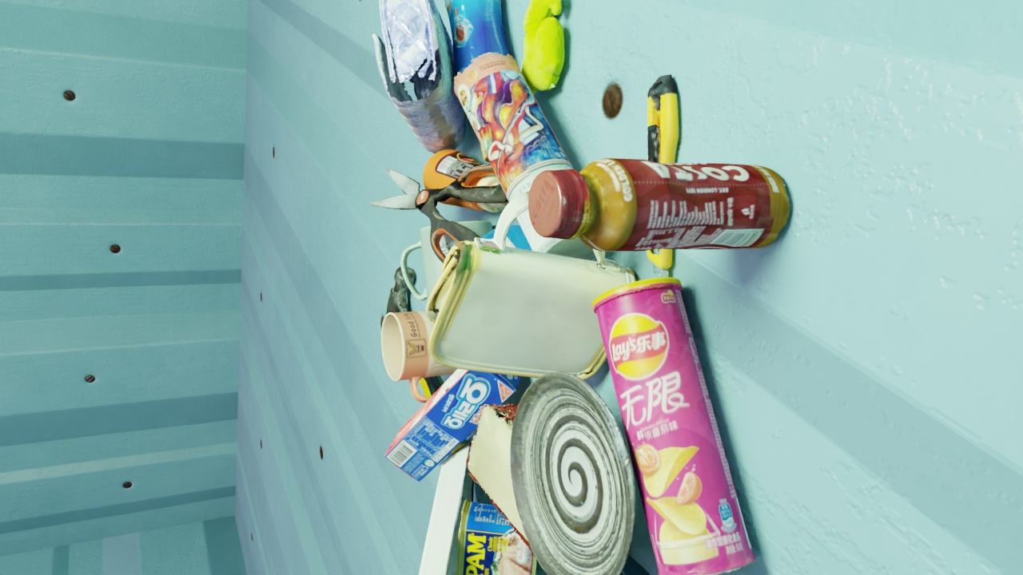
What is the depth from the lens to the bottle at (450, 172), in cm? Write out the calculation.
Opposite edges: (424, 186), (505, 202)
Physical size across the line of sight ≈ 9.6 cm
Size in pixels = √((505 − 424)² + (202 − 186)²) = 83 px
Focal length ≈ 730 px
Distance from the camera = focal length × physical size / size in pixels = 730 × 9.6 / 83 = 84.4 cm
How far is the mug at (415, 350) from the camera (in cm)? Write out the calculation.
Opposite edges: (385, 315), (428, 398)
Physical size across the line of sight ≈ 11.7 cm
Size in pixels = √((428 − 385)² + (398 − 315)²) = 93 px
Distance from the camera = focal length × physical size / size in pixels = 730 × 11.7 / 93 = 91.8 cm
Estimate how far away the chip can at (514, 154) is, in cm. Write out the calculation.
Opposite edges: (492, 52), (545, 252)
Physical size across the line of sight ≈ 19.5 cm
Size in pixels = √((545 − 492)² + (252 − 52)²) = 207 px
Distance from the camera = focal length × physical size / size in pixels = 730 × 19.5 / 207 = 68.8 cm
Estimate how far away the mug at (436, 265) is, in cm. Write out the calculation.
Opposite edges: (486, 220), (414, 298)
Physical size across the line of sight ≈ 12.4 cm
Size in pixels = √((486 − 414)² + (298 − 220)²) = 106 px
Distance from the camera = focal length × physical size / size in pixels = 730 × 12.4 / 106 = 85.4 cm
